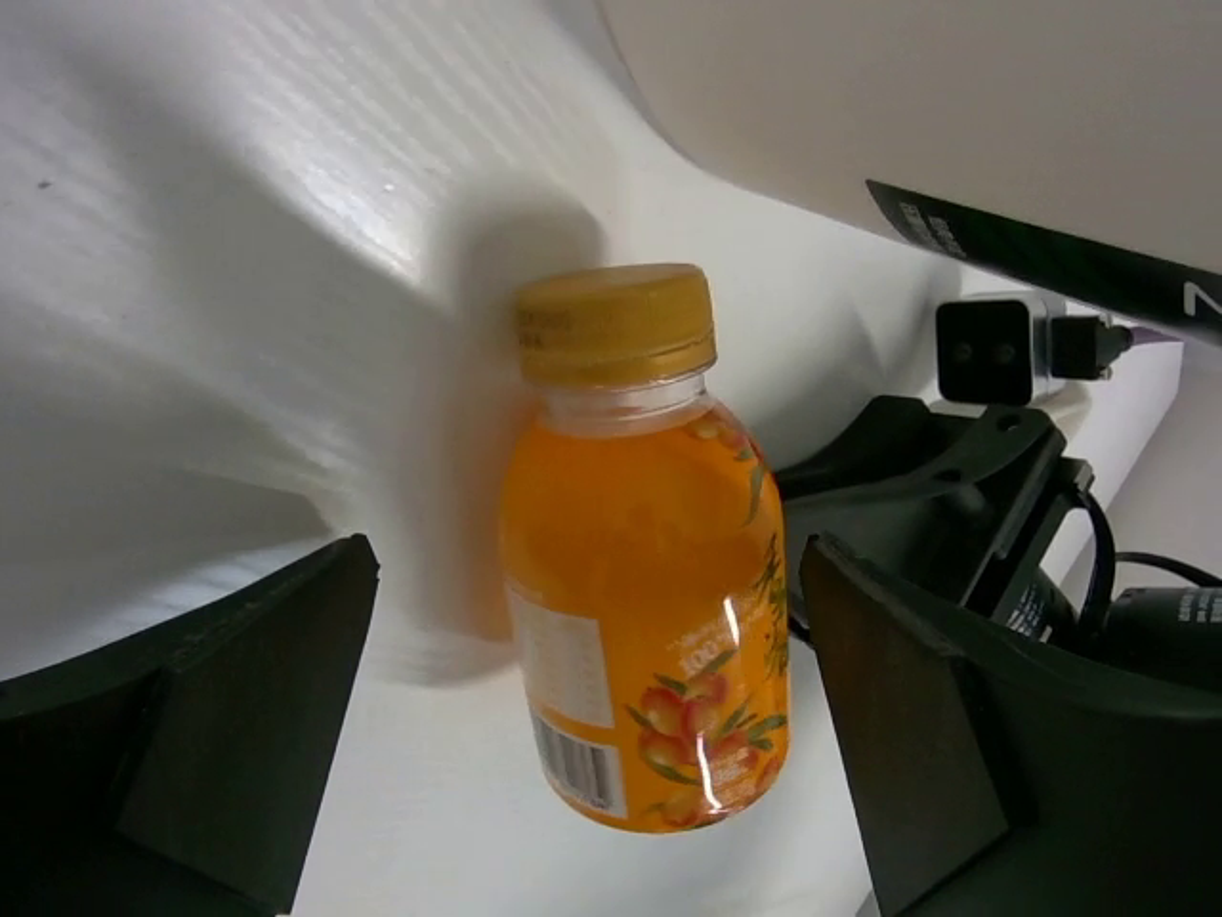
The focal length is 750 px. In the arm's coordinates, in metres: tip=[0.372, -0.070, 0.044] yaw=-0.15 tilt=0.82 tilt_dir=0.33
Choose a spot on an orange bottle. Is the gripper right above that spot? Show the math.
Orange bottle: pixel (642, 543)
Spot straight below the gripper: (584, 552)
Error right in the picture ≈ 0.005 m
Error up in the picture ≈ 0.005 m
Picture right, in the arm's axes = (cos(yaw), sin(yaw)) = (cos(-0.15), sin(-0.15)) = (0.989, -0.149)
Picture up, in the arm's axes = (-sin(yaw), cos(yaw)) = (0.149, 0.989)
Move = error right × picture right + error up × picture up = 0.005 × (0.989, -0.149) + 0.005 × (0.149, 0.989) = (0.006, 0.004) m
Target = tip + move = (0.372, -0.070) + (0.006, 0.004) = (0.378, -0.066) m
Length of the move = √(0.006² + 0.004²) = 0.007 m
Lined up (within 0.02 m)? 0.007 < 0.02, so yes
